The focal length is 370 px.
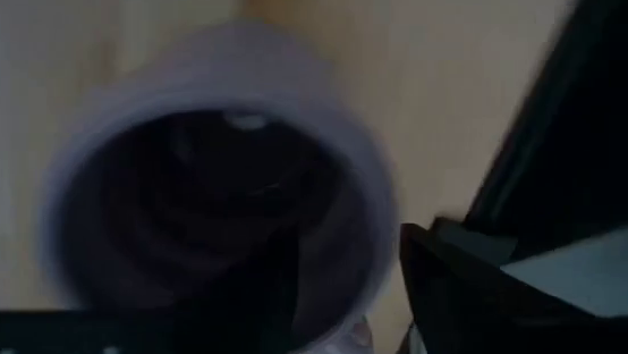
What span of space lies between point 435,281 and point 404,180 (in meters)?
0.14

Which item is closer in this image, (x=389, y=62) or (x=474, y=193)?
(x=389, y=62)

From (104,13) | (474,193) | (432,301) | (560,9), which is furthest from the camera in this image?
(474,193)

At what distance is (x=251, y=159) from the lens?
16.0 cm

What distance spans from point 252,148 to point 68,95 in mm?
88

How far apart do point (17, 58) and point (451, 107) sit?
8.07 inches

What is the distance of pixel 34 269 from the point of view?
0.20 m

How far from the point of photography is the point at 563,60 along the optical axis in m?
0.18

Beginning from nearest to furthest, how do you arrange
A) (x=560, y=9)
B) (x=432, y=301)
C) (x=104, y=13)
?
(x=432, y=301) < (x=104, y=13) < (x=560, y=9)

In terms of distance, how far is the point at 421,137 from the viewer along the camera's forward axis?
20.3cm

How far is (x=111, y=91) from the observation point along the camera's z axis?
16.8 centimetres

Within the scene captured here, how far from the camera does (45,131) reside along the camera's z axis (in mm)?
172

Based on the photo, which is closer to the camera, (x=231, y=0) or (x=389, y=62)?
(x=231, y=0)

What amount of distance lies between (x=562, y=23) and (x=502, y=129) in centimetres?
6.0

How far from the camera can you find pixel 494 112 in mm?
202

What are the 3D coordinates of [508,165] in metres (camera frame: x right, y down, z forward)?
(0.112, -0.007, 0.209)

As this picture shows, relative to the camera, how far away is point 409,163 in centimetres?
21.0

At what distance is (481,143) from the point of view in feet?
0.69

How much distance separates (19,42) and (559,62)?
25.2 centimetres

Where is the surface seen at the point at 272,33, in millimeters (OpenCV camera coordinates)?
(-19, -64, 165)

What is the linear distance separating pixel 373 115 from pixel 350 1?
56 mm

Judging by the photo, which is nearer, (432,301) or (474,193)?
(432,301)

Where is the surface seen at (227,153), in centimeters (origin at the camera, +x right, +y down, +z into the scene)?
(-3.7, -1.0, 15.9)
